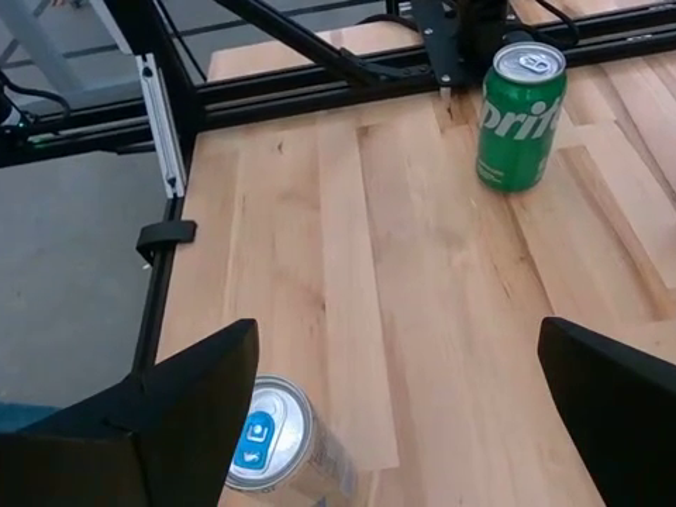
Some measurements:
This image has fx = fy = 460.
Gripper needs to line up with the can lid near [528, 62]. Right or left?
Right

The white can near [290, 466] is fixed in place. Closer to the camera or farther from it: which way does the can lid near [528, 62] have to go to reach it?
Closer

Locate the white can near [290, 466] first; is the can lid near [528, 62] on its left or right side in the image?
Right

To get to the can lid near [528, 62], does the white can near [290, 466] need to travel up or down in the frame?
Up

